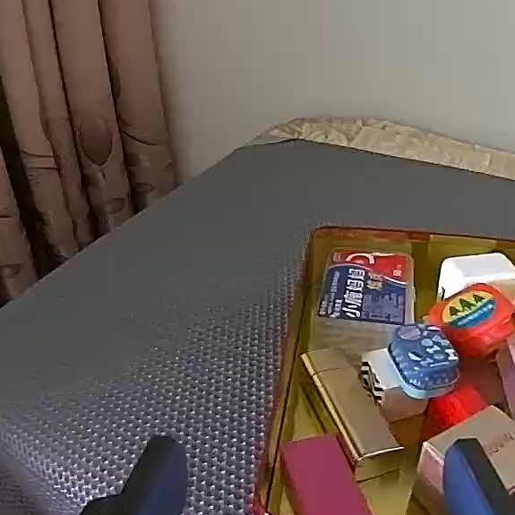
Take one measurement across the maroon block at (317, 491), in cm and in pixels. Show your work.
Physical span ≈ 3.4 cm
Opposite edges: (291, 503), (353, 475)
Apparent span = √((353 − 291)² + (503 − 475)²) = 68 px
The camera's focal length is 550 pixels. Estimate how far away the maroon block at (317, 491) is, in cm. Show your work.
Distance from the camera = focal length × physical span ÷ apparent span = 550 × 3.4 ÷ 68 = 27.5 cm
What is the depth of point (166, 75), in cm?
88.4
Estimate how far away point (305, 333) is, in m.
0.349
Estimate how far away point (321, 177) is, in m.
0.616
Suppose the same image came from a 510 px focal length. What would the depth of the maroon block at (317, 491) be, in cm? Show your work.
Distance from the camera = focal length × physical span ÷ apparent span = 510 × 3.4 ÷ 68 = 25.5 cm
